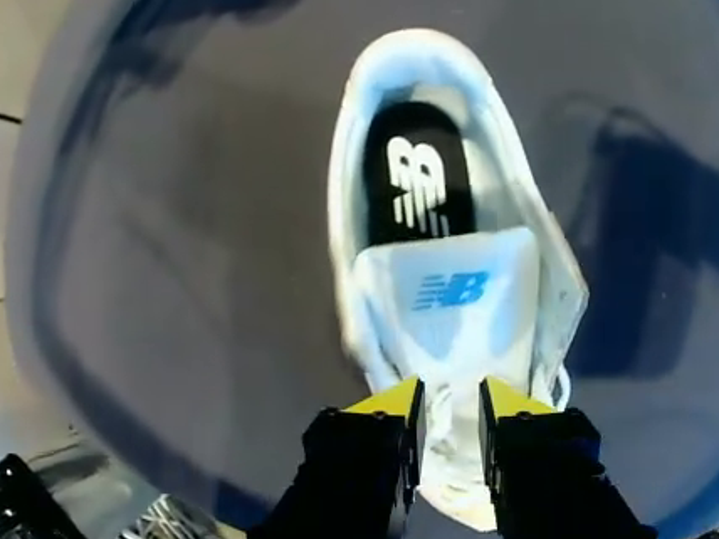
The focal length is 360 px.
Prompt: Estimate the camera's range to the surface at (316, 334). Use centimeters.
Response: 24.6 centimeters from the camera.

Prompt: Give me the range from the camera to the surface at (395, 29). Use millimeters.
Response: It's 218 millimeters away.

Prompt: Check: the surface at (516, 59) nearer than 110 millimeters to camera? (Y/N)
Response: N

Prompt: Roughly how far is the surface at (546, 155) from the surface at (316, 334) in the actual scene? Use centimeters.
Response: ~20.1 centimeters

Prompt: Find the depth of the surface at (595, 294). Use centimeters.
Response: About 20.2 centimeters.

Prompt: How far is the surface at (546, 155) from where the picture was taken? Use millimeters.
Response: About 203 millimeters.

